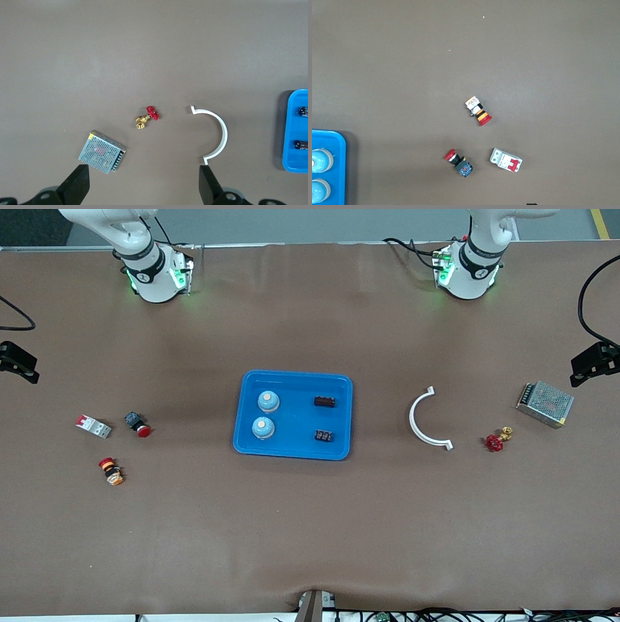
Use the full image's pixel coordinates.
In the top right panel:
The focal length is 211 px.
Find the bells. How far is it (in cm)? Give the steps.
Pixel: (317, 161)
Edge pixels: (318, 149), (318, 172)
Size in the image = 172 - 149 = 23 px
Real size: about 6.0 cm
Depth = focal length * real size / size in the image = 211 * 6.0 / 23 = 55.0 cm
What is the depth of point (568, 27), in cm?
57.3
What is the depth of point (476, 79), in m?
0.574
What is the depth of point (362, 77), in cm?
55.9
